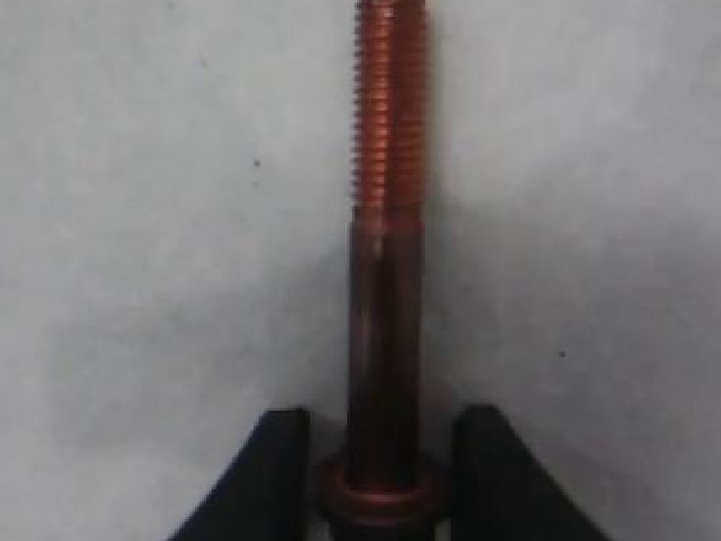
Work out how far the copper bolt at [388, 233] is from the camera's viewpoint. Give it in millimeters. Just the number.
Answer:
100
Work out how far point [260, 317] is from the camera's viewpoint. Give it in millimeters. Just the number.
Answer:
118
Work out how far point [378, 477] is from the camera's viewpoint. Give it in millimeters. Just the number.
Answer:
107
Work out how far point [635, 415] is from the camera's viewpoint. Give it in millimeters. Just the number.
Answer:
121
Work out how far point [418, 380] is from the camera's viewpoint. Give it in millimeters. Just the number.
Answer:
110
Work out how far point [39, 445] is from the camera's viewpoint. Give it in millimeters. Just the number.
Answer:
125
